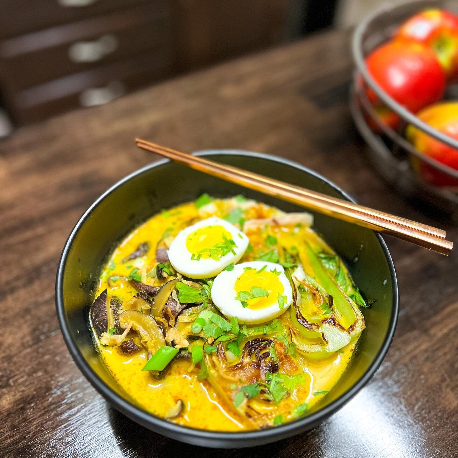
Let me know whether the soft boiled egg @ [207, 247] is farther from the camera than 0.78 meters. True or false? False
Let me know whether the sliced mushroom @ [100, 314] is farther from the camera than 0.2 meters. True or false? True
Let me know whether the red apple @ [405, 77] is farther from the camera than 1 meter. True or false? False
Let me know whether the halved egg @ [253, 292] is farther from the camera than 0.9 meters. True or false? False
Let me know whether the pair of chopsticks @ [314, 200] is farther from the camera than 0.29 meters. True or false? True
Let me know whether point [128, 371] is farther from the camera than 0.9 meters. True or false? False
